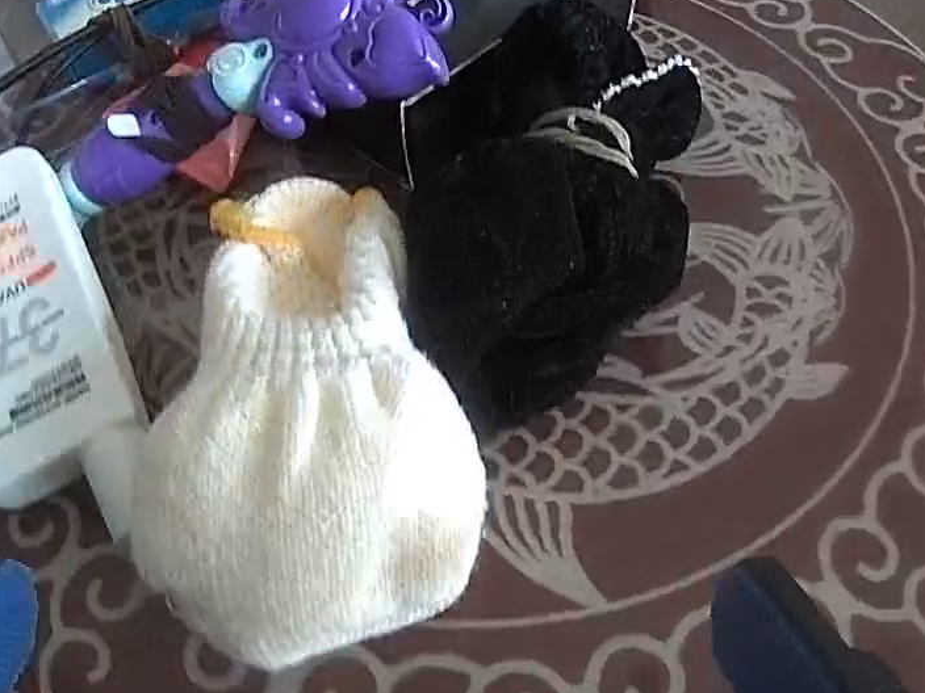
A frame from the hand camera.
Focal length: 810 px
Query: If your eyes travel down the frame, which of the purple toy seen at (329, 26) or the cream knitted pouch is the final one they meet?
Result: the cream knitted pouch
Query: Relative to the cream knitted pouch, is steering to the right a move away from or toward it?
Result: away from
Query: Using top-left origin pixel coordinates, which of the purple toy or the cream knitted pouch has the minimum vertical coordinate?
Result: the purple toy
